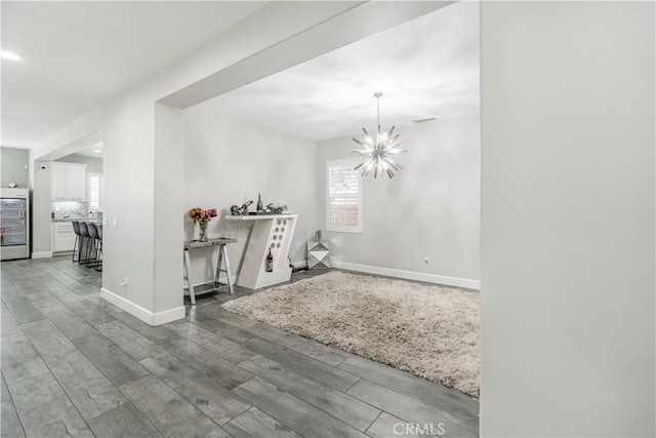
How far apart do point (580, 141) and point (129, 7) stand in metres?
2.80

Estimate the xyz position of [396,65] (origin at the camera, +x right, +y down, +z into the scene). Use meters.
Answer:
(0.69, -1.55, 3.12)

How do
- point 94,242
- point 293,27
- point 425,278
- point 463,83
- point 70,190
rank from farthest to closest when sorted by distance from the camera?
1. point 70,190
2. point 94,242
3. point 425,278
4. point 463,83
5. point 293,27

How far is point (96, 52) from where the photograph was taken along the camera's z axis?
110 inches

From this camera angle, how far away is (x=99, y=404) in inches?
78.1

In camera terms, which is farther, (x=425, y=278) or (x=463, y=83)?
(x=425, y=278)

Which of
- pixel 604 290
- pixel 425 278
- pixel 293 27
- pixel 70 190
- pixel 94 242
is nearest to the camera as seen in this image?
pixel 604 290

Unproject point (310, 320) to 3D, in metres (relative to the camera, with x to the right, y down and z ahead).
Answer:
(-0.20, 1.12, 3.41)

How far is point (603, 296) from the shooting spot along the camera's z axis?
1.06 metres

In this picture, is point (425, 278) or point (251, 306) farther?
point (425, 278)

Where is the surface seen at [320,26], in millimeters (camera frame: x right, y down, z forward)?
(-46, -1147, 1839)

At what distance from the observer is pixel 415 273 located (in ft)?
17.9

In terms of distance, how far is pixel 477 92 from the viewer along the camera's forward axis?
152 inches

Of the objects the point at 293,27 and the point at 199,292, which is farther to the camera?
the point at 199,292

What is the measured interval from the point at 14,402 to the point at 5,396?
140mm

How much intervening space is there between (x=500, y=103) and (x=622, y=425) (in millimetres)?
1215

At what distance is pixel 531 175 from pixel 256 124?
498 centimetres

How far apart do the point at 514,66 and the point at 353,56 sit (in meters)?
2.06

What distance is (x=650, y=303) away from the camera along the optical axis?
988 millimetres

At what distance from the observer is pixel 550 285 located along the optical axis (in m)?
1.15

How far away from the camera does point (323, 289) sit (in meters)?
4.66

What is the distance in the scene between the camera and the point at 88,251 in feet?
22.5

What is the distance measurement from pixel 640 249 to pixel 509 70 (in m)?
0.78
